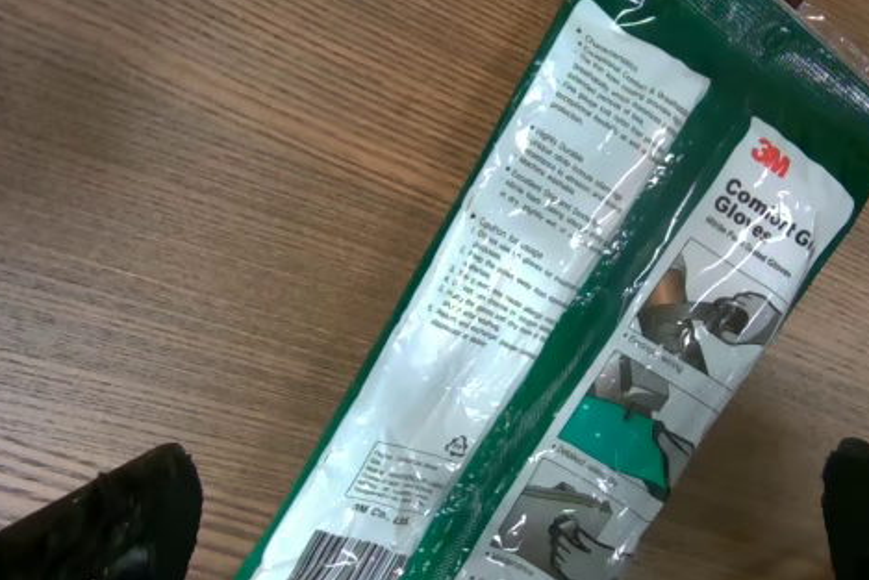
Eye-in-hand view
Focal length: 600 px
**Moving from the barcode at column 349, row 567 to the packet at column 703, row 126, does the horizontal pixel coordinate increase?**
yes

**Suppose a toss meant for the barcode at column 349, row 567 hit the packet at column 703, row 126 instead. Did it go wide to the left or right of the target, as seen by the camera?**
right

